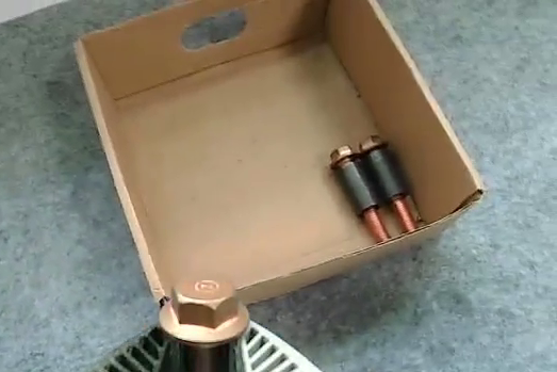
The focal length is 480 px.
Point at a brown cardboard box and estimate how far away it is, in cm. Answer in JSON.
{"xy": [219, 132], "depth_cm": 33.2}
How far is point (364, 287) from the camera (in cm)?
30.0
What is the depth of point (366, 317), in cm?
29.4
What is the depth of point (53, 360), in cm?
30.2
